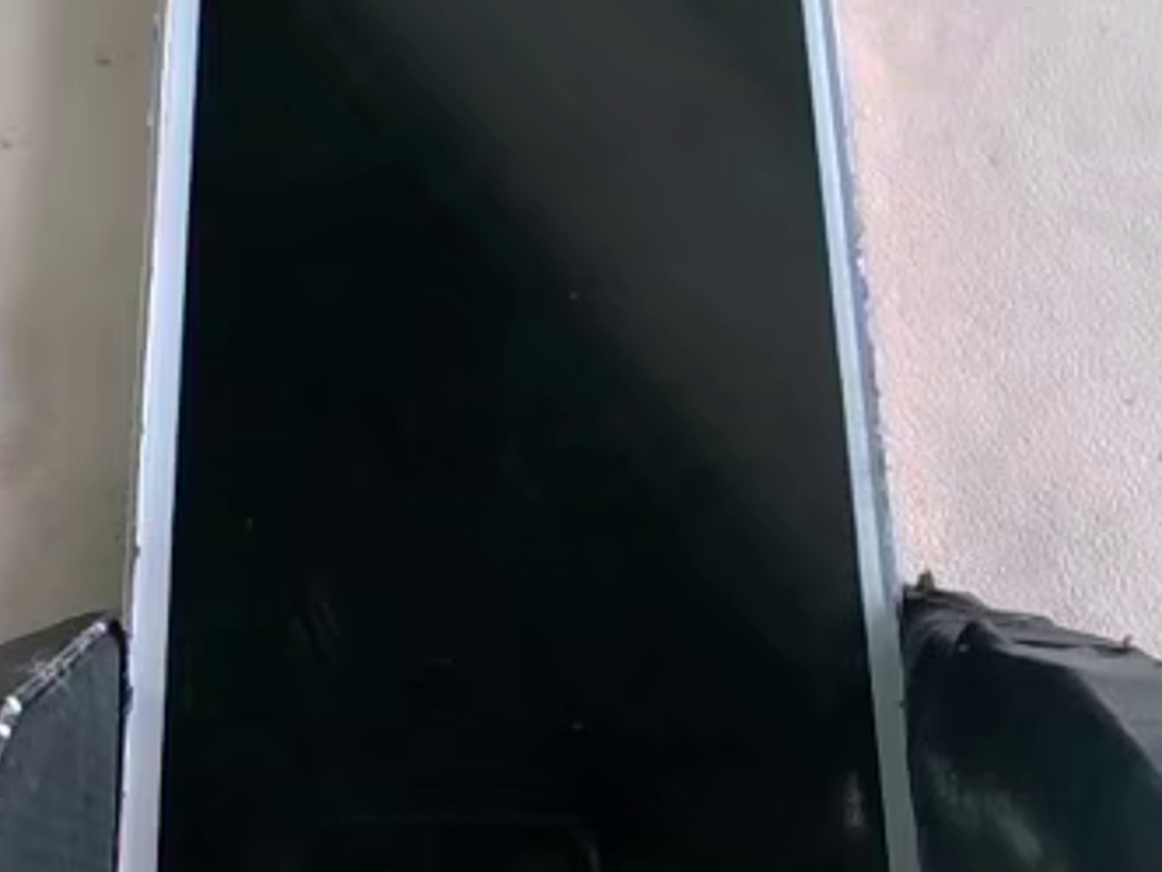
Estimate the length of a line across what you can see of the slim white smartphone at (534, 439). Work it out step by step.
True size ≈ 5.6 cm
Edge pixels: (141, 439), (876, 439)
Size in the image = 876 - 141 = 735 px
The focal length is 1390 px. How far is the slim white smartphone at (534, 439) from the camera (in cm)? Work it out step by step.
Distance = focal length × true size / size in the image = 1390 × 5.6 / 735 = 10.6 cm
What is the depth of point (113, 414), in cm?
11.1
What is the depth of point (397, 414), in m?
0.106
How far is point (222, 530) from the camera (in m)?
0.103
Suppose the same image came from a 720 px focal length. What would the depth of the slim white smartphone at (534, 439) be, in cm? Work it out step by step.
Distance = focal length × true size / size in the image = 720 × 5.6 / 735 = 5.5 cm
